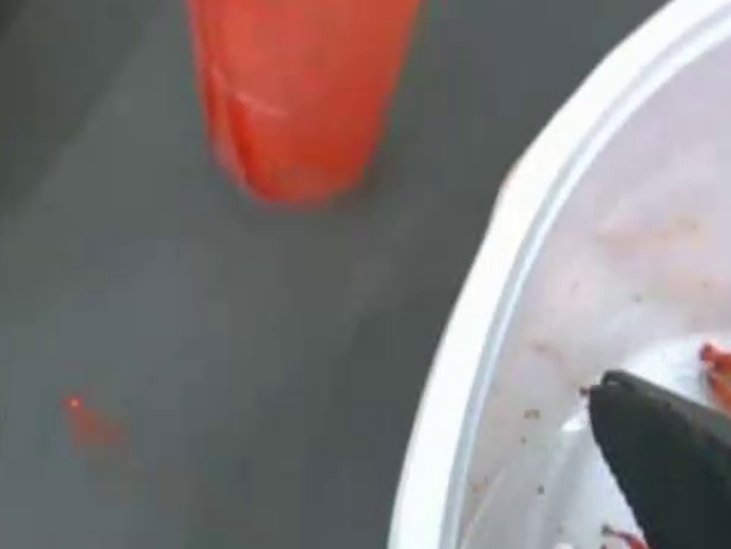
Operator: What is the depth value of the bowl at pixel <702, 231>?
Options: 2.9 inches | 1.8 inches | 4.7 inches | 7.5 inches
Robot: 7.5 inches
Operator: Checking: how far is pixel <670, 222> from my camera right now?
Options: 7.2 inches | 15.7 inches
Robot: 7.2 inches
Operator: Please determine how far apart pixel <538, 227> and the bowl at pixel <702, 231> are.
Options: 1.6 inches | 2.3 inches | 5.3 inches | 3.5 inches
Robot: 3.5 inches
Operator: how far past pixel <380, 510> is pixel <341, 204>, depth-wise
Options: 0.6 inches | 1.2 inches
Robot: 1.2 inches
